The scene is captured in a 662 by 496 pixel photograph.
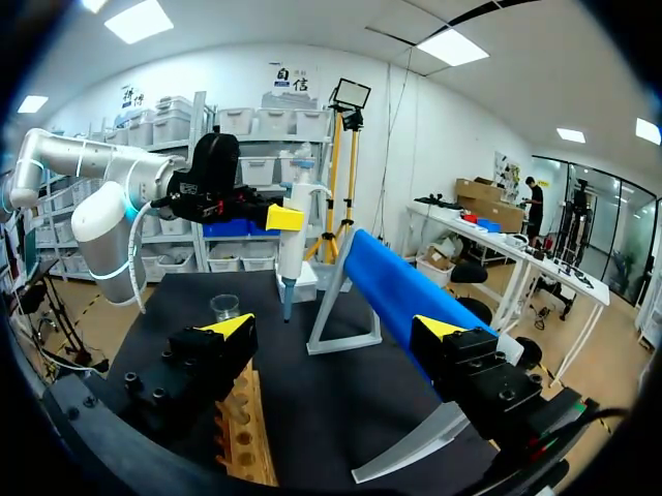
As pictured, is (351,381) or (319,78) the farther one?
(319,78)

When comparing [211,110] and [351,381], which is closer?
[351,381]

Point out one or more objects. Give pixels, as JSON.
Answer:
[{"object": "beaker", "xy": [224, 306]}]

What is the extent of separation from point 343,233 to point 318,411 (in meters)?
2.131

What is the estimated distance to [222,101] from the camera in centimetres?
171.6

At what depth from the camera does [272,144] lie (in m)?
1.935

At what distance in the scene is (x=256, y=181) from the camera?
1593mm

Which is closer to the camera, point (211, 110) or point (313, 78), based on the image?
point (211, 110)

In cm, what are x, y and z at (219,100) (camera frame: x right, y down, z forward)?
(-121.8, -148.3, 170.0)

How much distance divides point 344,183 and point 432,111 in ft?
5.661

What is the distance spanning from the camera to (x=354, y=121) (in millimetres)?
1763

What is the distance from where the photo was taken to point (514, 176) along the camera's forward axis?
332.6 cm

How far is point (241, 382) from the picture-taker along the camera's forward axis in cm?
24.4

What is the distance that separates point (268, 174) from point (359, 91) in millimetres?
975

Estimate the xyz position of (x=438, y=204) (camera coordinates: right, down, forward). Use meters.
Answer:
(1.081, -0.397, 2.105)

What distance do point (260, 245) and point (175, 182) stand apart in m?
1.960

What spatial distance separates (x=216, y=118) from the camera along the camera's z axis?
1703 mm

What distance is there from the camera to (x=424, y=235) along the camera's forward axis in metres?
2.918
